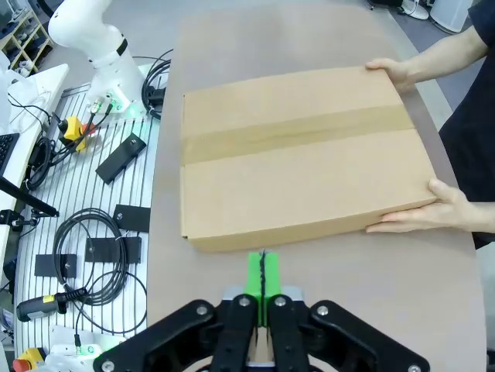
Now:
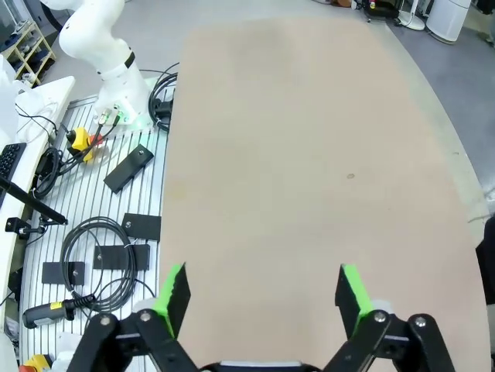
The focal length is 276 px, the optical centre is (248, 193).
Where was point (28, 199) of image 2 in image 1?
[18, 193]
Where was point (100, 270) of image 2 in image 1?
[92, 263]
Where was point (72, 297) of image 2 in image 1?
[64, 290]
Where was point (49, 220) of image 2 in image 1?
[41, 212]
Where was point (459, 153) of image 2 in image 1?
hidden
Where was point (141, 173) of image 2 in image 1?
[134, 162]
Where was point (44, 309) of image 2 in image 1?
[37, 302]
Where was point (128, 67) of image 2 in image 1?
[120, 54]
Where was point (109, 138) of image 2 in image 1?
[102, 127]
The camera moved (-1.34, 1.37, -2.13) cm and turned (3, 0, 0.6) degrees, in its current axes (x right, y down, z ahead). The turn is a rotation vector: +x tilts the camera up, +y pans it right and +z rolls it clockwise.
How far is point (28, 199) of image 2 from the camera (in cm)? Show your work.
Same point in image 1: (18, 193)
Lens distortion: too large to triangulate
Depth ≈ 44.6 cm
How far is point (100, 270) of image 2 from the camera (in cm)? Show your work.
Same point in image 1: (92, 263)
Lens distortion: too large to triangulate
Depth ≈ 58.9 cm
